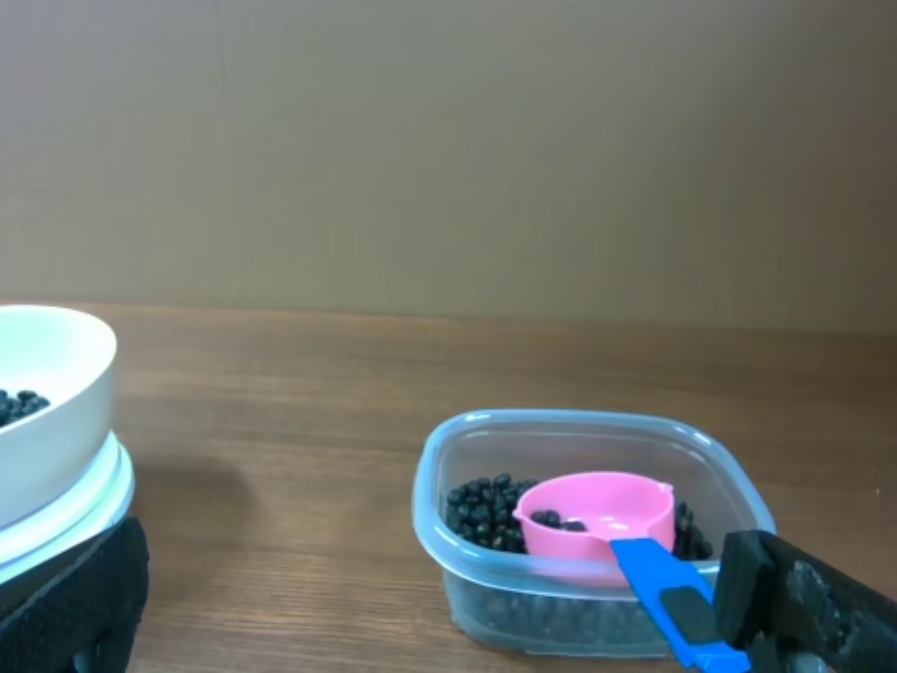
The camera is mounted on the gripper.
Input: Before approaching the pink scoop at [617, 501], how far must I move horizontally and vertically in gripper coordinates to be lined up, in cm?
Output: 9.2 centimeters to the right / 14.2 centimeters down.
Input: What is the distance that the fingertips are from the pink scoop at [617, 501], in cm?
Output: Approximately 25.0 centimeters.
